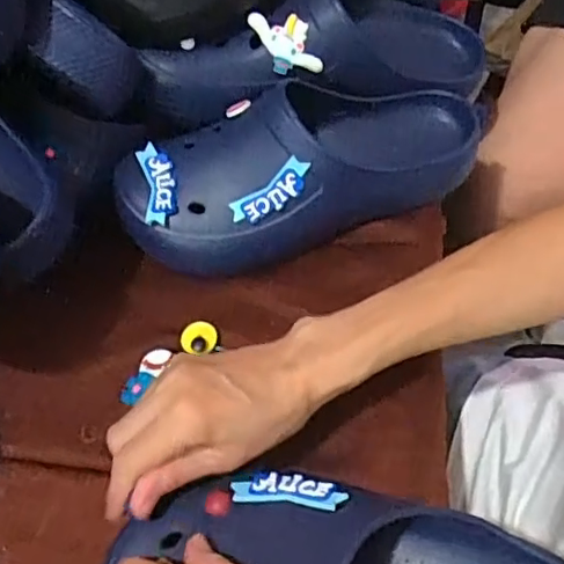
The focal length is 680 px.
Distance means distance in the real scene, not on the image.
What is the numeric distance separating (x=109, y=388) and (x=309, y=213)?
184mm

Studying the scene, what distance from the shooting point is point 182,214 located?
1.595 ft

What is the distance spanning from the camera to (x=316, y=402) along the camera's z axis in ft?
1.27

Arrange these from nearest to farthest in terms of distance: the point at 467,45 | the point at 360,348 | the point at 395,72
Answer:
the point at 360,348 < the point at 395,72 < the point at 467,45

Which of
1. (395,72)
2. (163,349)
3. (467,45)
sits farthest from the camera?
(467,45)

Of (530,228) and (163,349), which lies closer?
(530,228)

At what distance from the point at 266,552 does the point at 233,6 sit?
1.192 ft

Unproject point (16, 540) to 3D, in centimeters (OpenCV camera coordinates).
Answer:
(-16.3, 15.9, 43.7)

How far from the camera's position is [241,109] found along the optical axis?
49.8 cm

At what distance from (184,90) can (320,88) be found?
10.1cm

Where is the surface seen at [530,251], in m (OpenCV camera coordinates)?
(0.149, -0.018, 0.403)

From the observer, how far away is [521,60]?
0.65 m

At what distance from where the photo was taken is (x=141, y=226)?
49.0 cm

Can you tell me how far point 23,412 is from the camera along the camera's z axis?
1.566 feet

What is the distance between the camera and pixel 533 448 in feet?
1.70

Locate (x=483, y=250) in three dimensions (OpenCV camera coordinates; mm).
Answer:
(122, -19, 408)

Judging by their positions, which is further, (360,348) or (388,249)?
(388,249)

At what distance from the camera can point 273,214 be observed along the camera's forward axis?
0.48 metres

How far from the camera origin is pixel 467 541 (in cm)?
38.0

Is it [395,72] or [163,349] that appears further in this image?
[395,72]

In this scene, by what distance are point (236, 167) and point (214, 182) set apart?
19 millimetres

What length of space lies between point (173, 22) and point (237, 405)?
0.917 feet

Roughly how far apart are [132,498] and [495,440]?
11.77 inches
